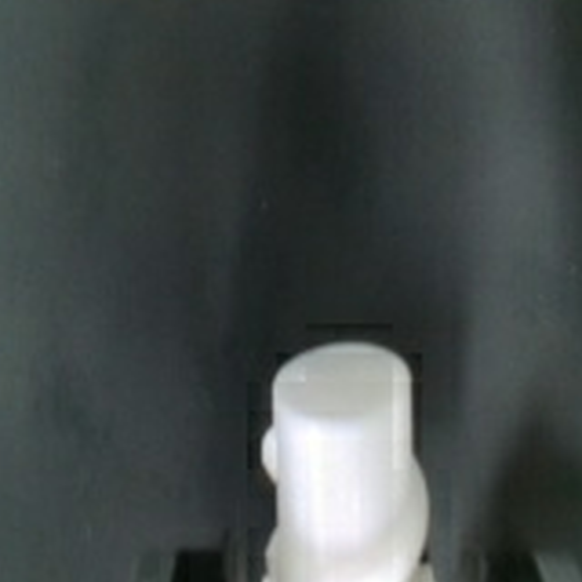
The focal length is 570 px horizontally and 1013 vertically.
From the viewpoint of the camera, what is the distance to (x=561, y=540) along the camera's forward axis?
101 mm

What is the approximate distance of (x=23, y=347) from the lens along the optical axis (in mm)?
103

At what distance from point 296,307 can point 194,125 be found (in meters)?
0.02

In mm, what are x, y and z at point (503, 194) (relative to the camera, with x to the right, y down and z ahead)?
(35, -9, 94)

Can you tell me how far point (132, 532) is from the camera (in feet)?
0.35

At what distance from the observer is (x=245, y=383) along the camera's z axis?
0.331 feet

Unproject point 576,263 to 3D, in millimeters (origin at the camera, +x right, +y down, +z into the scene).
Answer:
(48, -3, 94)

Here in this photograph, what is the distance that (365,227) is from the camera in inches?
3.78

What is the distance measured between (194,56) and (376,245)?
0.04 m

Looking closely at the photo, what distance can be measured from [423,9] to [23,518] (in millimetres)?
86

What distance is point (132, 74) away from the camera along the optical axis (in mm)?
95

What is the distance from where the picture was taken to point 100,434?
10.4cm

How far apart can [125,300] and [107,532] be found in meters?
0.03

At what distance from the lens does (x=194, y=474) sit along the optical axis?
104 mm

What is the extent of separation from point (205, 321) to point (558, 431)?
0.06 metres

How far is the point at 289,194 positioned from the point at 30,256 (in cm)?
4.5

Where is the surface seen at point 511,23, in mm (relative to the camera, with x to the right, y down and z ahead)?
(35, -24, 90)

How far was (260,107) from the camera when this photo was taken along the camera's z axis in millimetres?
95
